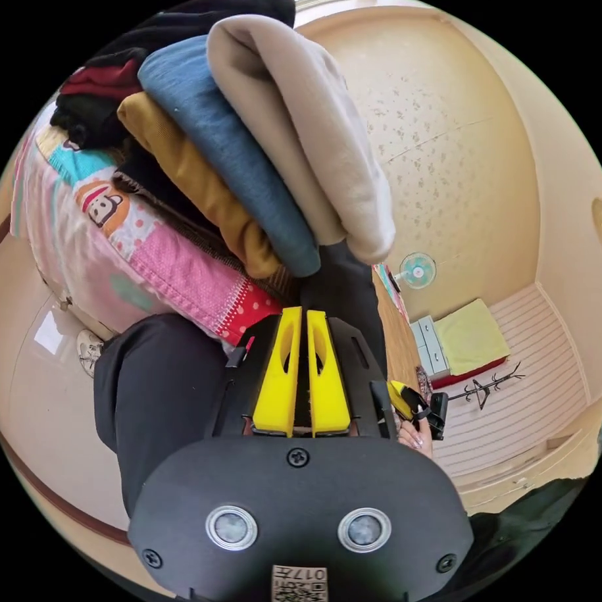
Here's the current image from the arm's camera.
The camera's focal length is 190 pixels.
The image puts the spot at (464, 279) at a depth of 198 cm.
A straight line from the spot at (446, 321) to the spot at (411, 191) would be 201 cm long.
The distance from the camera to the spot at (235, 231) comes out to 19 cm.
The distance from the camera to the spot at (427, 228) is 168 cm.
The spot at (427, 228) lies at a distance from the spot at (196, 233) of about 222 cm.
